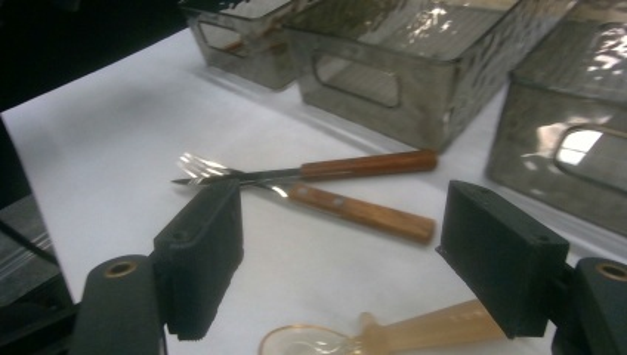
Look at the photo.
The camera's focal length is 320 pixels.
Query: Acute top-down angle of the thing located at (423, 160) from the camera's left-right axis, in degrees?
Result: 3 deg
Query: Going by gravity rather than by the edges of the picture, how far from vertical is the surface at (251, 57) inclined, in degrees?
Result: 1 deg
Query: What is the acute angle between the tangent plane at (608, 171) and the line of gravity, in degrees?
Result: 3 deg
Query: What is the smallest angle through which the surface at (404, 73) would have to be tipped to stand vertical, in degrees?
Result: 1 deg
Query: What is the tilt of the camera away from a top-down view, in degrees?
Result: 44 deg
